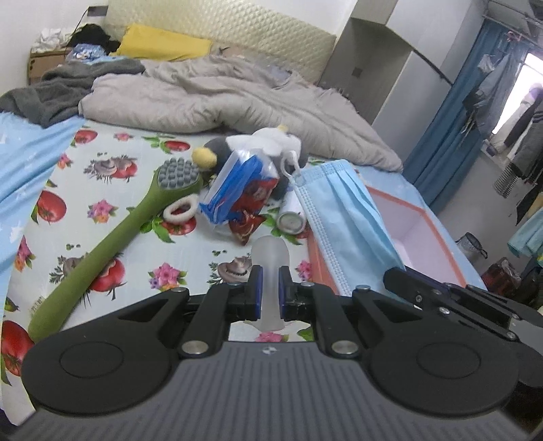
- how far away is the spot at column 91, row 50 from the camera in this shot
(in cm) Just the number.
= 103.5
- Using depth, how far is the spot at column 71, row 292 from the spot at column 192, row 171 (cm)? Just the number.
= 32.3
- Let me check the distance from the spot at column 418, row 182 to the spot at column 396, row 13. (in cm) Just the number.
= 167.1
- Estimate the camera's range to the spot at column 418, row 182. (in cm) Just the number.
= 230.2
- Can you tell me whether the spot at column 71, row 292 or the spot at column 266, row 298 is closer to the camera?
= spot at column 266, row 298
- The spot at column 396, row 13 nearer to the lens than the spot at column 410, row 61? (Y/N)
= Y
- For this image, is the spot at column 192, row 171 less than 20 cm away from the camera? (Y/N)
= N
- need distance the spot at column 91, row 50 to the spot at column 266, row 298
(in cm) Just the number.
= 179.2
